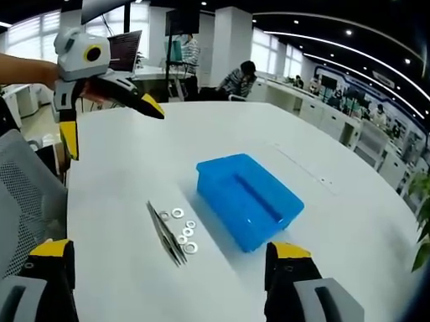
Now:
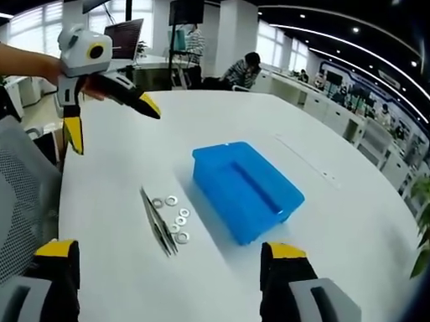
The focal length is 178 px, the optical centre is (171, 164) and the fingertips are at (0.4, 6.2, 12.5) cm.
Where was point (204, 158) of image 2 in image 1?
[208, 170]
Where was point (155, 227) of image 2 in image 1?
[164, 239]
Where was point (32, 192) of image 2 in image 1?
[35, 204]
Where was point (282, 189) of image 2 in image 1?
[282, 197]
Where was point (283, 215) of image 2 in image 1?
[284, 222]
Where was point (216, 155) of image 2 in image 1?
[219, 168]
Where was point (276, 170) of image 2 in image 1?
[276, 180]
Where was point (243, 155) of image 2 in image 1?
[244, 167]
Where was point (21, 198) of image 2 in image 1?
[26, 211]
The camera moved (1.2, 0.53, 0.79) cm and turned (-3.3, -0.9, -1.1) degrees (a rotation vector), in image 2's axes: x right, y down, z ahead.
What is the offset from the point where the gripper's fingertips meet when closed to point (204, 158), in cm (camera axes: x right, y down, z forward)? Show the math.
Same point in image 1: (208, 170)
Lens distortion: small
Without the rotation = (208, 170) rotated by (3.3, 0.9, 1.1) degrees = (211, 160)
Shift in x = 211 - 204 = 7 px, too small to triangulate
Depth ~ 30.0 cm
Right of the camera = (x - centre x) * depth / focal length = (204 - 171) * 30.0 / 178 = 5.6 cm
Down from the camera = (y - centre y) * depth / focal length = (158 - 164) * 30.0 / 178 = -1.0 cm
Offset = (right, down, depth) - fingertips = (5.6, -1.0, 30.0) - (0.4, 6.2, 12.5) = (5.2, -7.2, 17.5) cm
Between the fingers? no
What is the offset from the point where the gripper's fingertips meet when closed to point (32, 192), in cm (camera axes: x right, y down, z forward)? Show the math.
Same point in image 1: (35, 204)
Lens distortion: too large to triangulate
Depth ~ 22.8 cm
Right of the camera ~ -23.5 cm
Down from the camera ~ 4.7 cm
Offset = (right, down, depth) - fingertips = (-23.5, 4.7, 22.8) - (0.4, 6.2, 12.5) = (-23.9, -1.5, 10.3) cm
Between the fingers? no
